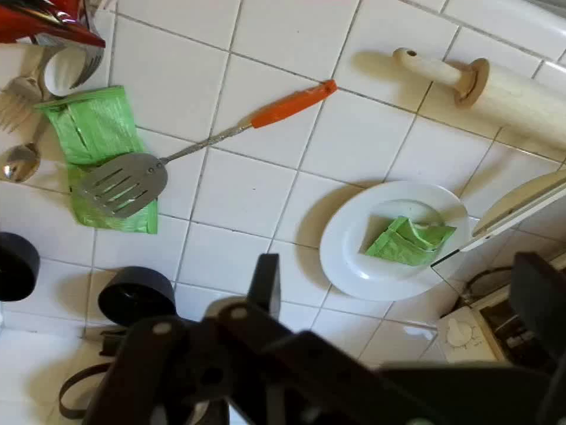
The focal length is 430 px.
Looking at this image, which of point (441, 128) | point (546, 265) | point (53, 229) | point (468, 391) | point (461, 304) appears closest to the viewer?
point (468, 391)

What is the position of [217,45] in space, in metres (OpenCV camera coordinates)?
(-0.066, -0.172, 0.454)

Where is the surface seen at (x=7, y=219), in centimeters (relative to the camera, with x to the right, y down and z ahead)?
(-34.3, 0.9, 57.1)

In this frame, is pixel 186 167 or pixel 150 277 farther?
pixel 150 277

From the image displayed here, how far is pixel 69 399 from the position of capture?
637mm

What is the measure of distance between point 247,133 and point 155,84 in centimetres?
11.1

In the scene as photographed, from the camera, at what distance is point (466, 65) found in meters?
0.466

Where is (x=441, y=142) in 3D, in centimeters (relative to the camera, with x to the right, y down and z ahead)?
(19.5, -8.6, 51.8)

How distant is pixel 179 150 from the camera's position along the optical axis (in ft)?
1.705

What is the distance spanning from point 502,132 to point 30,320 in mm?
711

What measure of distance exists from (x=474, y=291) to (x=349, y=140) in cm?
33.5

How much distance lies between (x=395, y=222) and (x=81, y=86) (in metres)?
0.395

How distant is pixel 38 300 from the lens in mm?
650

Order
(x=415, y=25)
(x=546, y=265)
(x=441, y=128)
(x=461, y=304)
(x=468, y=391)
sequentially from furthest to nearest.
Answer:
1. (x=461, y=304)
2. (x=441, y=128)
3. (x=415, y=25)
4. (x=546, y=265)
5. (x=468, y=391)

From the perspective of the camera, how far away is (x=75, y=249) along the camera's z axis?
0.599 m

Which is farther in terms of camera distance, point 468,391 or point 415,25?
point 415,25

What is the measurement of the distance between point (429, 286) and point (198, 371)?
0.572 meters

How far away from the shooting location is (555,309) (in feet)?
0.408

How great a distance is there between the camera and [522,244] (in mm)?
613

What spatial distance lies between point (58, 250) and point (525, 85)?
1.985 ft

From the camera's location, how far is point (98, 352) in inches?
27.46

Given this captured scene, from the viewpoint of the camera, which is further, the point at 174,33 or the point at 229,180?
the point at 229,180

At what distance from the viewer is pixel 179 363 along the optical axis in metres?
0.104
